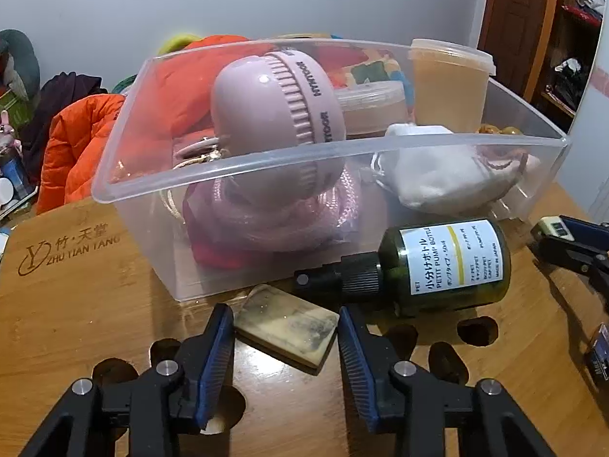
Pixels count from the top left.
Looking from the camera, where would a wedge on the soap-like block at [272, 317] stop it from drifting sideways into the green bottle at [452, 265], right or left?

right

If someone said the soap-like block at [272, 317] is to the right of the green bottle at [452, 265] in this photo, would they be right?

no

